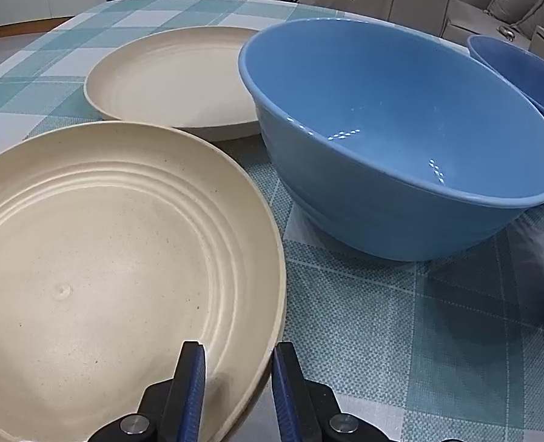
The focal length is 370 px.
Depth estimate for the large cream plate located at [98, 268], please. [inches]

6.5

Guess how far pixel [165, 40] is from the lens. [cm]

33.4

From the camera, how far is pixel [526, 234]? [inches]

8.9

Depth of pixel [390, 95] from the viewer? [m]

0.232

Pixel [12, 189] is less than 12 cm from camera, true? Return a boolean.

False

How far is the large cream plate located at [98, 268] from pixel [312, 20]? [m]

0.186

